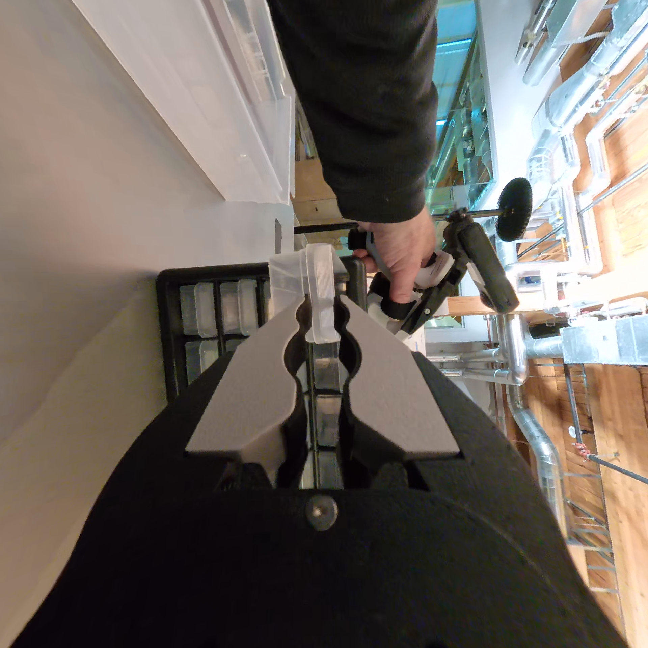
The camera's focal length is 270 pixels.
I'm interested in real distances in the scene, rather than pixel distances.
- d(pixel (1, 392), pixel (515, 442)): 5.03 m
- more distant: pixel (524, 131) or pixel (326, 270): pixel (524, 131)
- range to pixel (1, 392): 0.16 m
- measured depth of pixel (201, 278): 0.27 m
